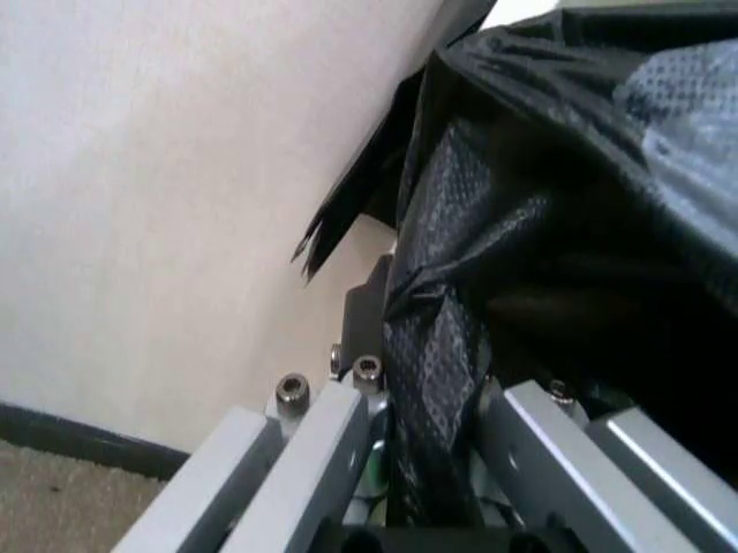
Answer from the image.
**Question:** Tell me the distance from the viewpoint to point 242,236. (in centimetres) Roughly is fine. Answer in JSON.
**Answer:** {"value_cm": 32}

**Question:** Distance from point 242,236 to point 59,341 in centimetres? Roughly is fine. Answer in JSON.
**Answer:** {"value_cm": 21}

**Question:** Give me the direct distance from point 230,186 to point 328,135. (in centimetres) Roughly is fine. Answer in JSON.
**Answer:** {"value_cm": 8}

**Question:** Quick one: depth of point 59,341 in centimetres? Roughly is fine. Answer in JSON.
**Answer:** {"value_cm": 36}

